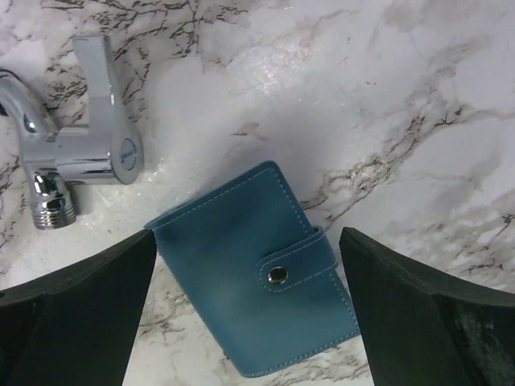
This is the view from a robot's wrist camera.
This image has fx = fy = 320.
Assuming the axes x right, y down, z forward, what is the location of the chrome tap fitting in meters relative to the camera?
[-0.083, -0.015, 0.141]
